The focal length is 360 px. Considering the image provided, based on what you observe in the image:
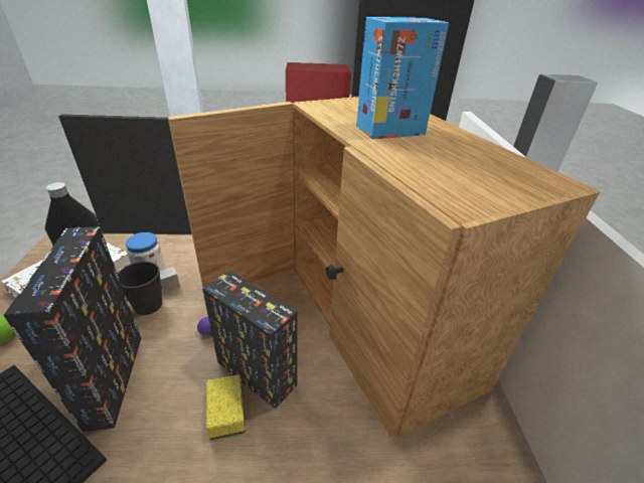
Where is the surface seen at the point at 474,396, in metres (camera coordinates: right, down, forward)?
(0.289, 0.295, 0.693)

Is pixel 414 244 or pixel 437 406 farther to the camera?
pixel 437 406

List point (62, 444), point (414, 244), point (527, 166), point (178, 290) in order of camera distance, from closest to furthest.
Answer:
point (414, 244) → point (527, 166) → point (62, 444) → point (178, 290)

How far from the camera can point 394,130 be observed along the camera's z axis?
23.08 inches

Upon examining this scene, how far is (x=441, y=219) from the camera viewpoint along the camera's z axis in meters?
0.393

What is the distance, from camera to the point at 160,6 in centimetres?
181.8

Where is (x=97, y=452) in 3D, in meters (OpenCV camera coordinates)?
(-0.359, 0.337, 0.583)

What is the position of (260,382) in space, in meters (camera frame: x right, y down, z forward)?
(-0.111, 0.254, 0.655)

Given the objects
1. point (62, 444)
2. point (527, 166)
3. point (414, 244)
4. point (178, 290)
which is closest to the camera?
point (414, 244)

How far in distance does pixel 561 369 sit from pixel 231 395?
1.762 feet

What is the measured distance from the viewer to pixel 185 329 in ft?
2.651

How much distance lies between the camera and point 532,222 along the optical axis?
0.431 m

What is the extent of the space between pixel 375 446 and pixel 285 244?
0.490m

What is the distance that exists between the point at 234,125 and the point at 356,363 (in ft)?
1.669

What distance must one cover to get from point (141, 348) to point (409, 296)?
1.927 ft

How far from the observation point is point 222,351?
0.696m

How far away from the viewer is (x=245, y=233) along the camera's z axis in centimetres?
83.6

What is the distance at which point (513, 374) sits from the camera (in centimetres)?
68.3

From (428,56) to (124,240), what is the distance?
0.941 meters

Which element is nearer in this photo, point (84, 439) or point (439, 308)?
point (439, 308)

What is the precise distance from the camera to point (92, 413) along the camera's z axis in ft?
1.951

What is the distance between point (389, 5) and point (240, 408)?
7.566 feet

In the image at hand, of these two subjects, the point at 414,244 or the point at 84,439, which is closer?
the point at 414,244
